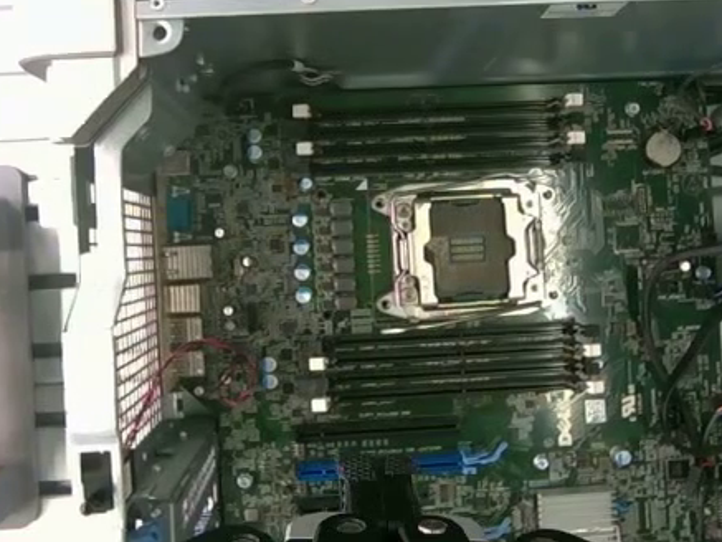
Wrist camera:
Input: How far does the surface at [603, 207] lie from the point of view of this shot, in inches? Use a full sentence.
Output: The surface at [603, 207] appears at a camera distance of 14.4in.
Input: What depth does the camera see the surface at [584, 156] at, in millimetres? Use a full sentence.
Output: Measured from the camera, the surface at [584, 156] is 365mm away.
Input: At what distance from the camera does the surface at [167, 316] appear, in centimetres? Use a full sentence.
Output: The distance between the lens and the surface at [167, 316] is 33.0cm.
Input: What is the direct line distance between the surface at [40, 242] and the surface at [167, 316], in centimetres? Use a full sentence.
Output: The vector from the surface at [40, 242] to the surface at [167, 316] has a length of 10.4cm.
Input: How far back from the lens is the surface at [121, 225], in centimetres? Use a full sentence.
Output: The surface at [121, 225] has a depth from the camera of 22.2cm.
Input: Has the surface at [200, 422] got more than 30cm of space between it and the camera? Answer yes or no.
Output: yes
